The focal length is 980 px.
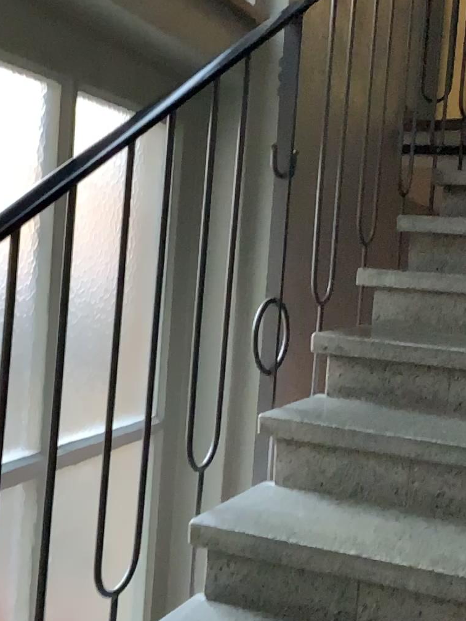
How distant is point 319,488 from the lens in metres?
2.11

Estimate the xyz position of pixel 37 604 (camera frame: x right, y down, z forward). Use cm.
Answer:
(-30, 46, 152)

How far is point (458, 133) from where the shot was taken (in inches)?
131

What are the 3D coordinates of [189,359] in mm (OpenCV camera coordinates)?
(-86, 99, 1973)

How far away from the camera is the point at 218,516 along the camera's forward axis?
6.37 feet

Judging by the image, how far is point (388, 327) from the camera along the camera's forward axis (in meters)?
2.56

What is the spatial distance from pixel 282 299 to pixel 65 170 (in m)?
1.06

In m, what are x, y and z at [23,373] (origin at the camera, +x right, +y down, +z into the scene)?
(-0.39, 0.12, 1.83)

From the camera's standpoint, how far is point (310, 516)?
197 cm

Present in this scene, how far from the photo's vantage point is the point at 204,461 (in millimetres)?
2019

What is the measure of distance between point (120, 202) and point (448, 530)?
2.98 feet

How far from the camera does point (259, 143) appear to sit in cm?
278

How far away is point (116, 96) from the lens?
236 cm

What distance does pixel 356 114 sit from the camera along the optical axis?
2787mm
